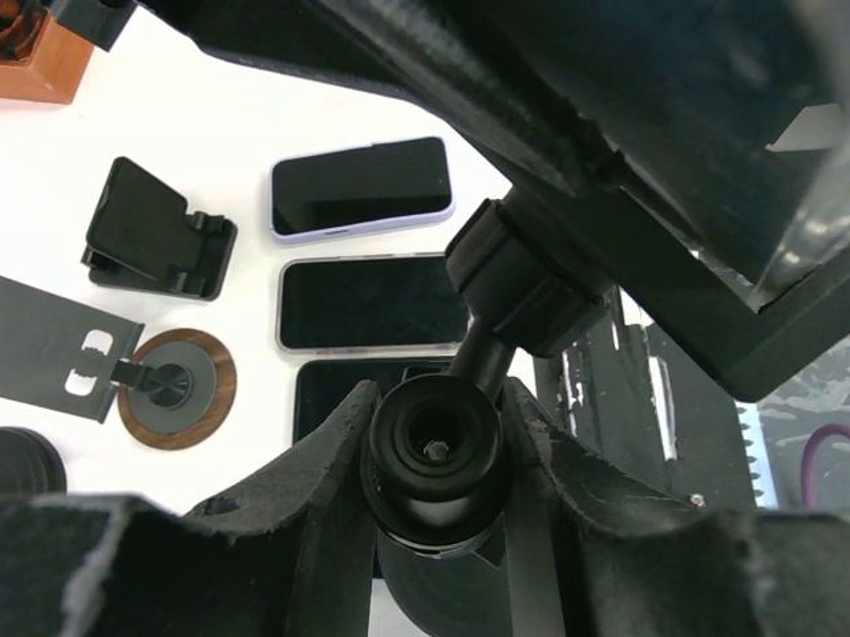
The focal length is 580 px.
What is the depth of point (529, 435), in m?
0.102
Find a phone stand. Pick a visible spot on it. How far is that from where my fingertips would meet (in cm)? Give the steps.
Where the fingertips would meet: pixel (441, 392), depth ≈ 14.9 cm
Phone stand: pixel (160, 248), depth ≈ 42.1 cm
Forward = object depth - fingertip depth = 42.1 - 14.9 = 27.2 cm
Right of the fingertips ≈ -21.1 cm
Down from the fingertips ≈ -7.2 cm
Total distance = sqrt(forward^2 + right^2 + down^2) = sqrt(27.2^2 + (-21.1)^2 + (-7.2)^2) = 35.2 cm
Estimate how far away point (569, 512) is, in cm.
6.9
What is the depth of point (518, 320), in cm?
12.5
